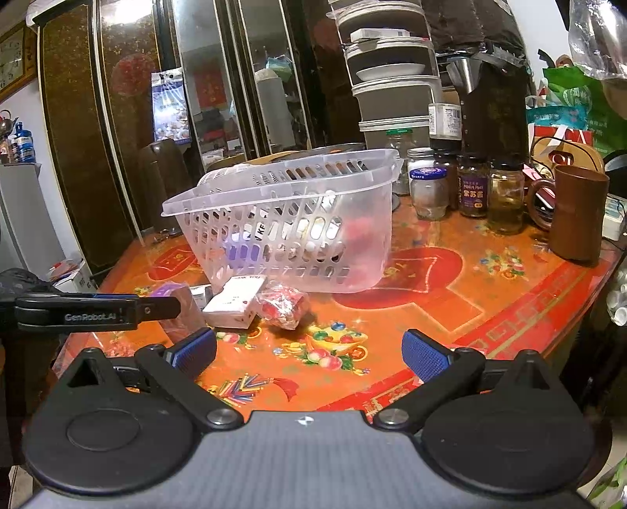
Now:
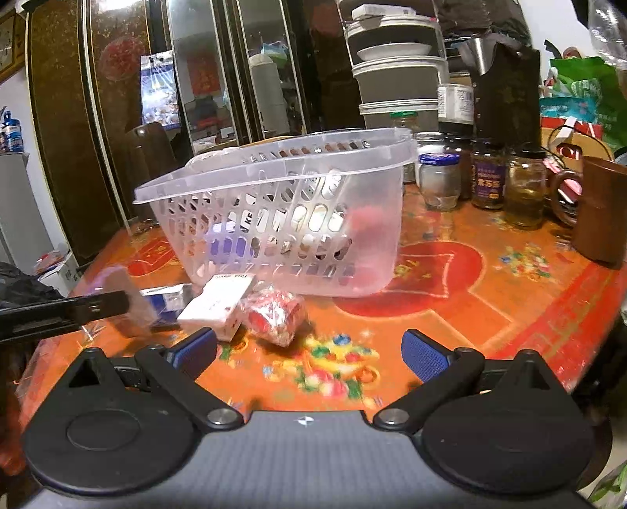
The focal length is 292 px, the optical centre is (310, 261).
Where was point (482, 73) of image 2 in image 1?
[469, 91]
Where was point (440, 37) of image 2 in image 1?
[433, 55]
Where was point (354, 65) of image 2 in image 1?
[353, 85]
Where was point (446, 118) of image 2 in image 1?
[436, 135]
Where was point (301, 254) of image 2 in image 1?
[304, 258]
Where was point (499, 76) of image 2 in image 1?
[485, 94]
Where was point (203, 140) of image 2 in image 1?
[211, 153]
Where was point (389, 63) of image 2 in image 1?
[385, 83]
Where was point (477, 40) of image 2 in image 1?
[464, 60]
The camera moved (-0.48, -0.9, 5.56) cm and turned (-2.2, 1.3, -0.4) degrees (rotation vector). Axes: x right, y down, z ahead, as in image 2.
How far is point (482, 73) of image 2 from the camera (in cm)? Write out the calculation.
Match in image 1: (469, 91)
Lens distortion: too large to triangulate
Estimated depth: about 35.1 cm
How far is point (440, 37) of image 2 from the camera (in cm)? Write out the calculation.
Match in image 1: (433, 55)
Lens distortion: too large to triangulate
Estimated depth: about 46.7 cm
